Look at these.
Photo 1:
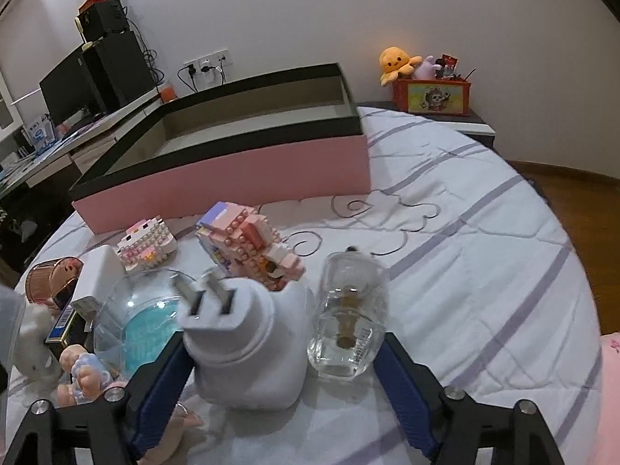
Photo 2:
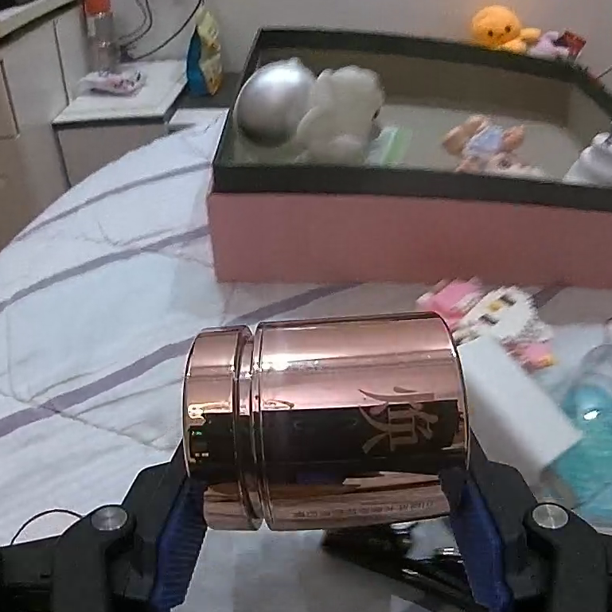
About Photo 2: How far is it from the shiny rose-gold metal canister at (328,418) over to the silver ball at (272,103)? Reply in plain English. I'd say 15.1 cm.
